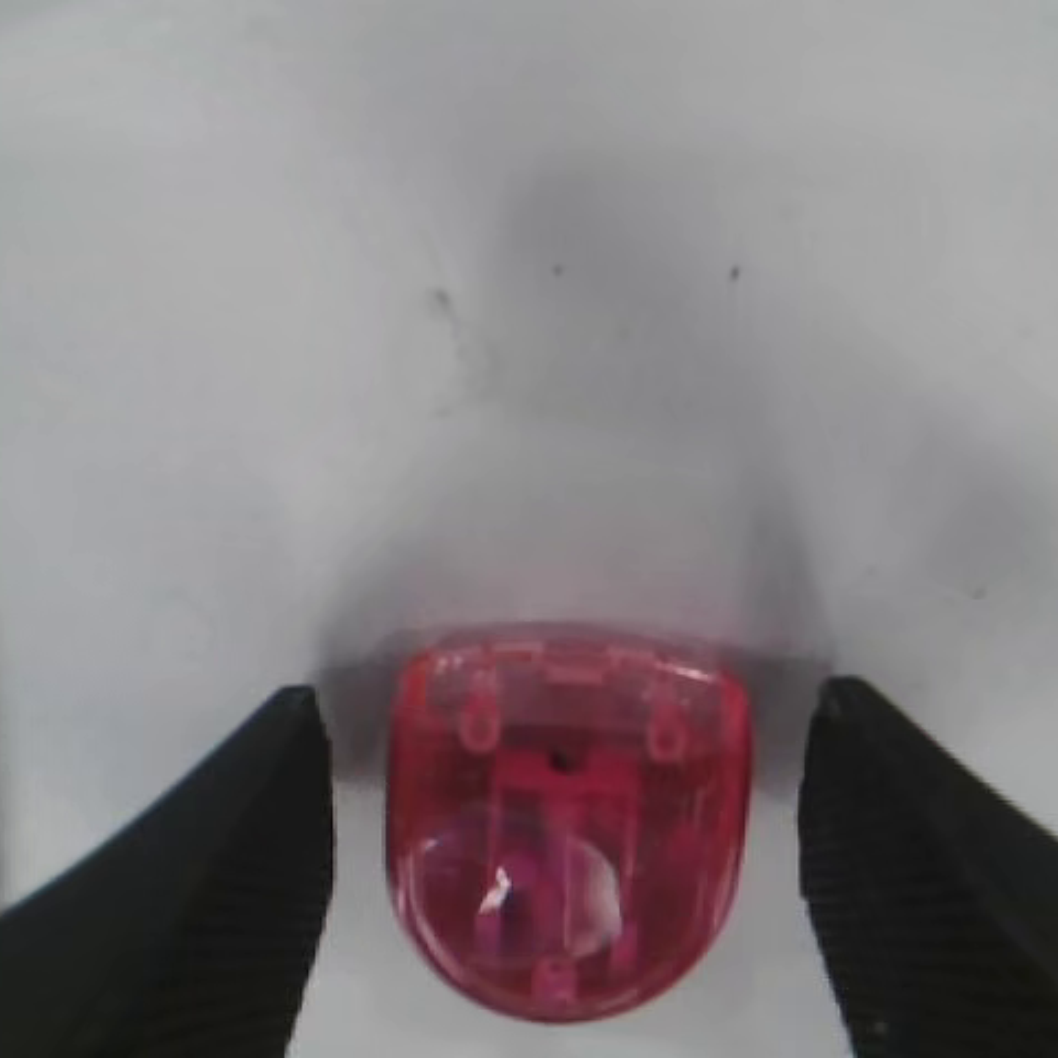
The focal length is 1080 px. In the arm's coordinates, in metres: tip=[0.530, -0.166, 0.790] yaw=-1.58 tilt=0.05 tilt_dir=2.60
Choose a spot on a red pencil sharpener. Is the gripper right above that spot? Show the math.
Red pencil sharpener: at (574, 770)
Going straight down, the gripper lands at: (560, 714)
Gap right in the image ~ 0.002 m
Gap up in the image ~ 0.003 m
Image right, in the arm's axes = (cos(yaw), sin(yaw)) = (cos(-1.58), sin(-1.58)) = (-0.009, -1.000)
Image up, in the arm's axes = (-sin(yaw), cos(yaw)) = (1.000, -0.009)
Move = gap right * image right + gap up * image up = 0.002 * (-0.009, -1.000) + 0.003 * (1.000, -0.009) = (0.003, -0.002) m
New position = tip + move = (0.530, -0.166) + (0.003, -0.002) = (0.533, -0.168) m
Distance to move = sqrt(0.003**2 + (-0.002)**2) = 0.004 m
Lined up (within 0.02 m)? 0.004 < 0.02, so yes
